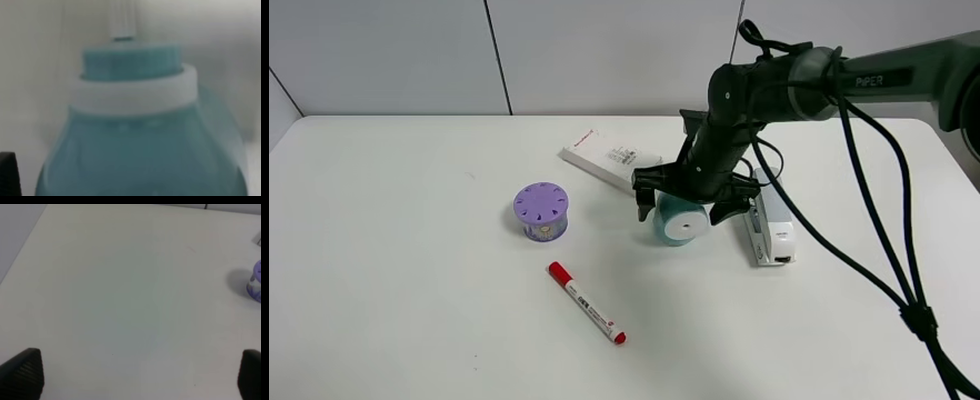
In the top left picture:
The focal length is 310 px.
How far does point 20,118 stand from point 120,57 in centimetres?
6.3

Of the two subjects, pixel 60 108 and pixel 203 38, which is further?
pixel 60 108

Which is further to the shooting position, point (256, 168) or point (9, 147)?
point (9, 147)

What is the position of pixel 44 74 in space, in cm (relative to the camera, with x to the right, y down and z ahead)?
(-4.2, -1.1, 15.4)

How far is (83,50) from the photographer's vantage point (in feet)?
0.484

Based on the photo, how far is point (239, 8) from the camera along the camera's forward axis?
129 millimetres

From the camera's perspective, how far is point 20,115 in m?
0.163

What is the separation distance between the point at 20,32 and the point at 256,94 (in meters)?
0.112

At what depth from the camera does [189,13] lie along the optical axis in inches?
5.26

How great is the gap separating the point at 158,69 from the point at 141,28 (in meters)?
0.020

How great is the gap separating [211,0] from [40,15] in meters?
0.077

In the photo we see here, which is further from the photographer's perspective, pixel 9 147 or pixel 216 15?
pixel 9 147

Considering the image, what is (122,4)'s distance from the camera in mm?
139

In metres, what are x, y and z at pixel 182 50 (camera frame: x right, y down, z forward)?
(0.023, -0.021, 0.139)

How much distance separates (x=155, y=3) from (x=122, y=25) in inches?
0.71

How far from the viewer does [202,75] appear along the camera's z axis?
14.0cm

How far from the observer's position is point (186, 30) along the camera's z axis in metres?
0.136

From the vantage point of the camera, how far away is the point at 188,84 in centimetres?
14.1

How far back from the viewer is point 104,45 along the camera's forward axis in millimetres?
144

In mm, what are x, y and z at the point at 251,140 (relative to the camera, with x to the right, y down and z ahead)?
(56, 20, 143)
